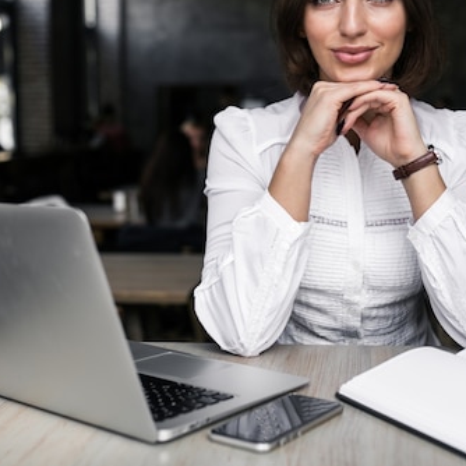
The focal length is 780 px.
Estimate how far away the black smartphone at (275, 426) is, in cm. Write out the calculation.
Edges: (209, 437), (342, 406)
True size parallel to the image plane ≈ 15.3 cm
Size in pixels = √((342 − 209)² + (437 − 406)²) = 137 px
Depth = focal length × true size / size in pixels = 780 × 15.3 / 137 = 87.1 cm
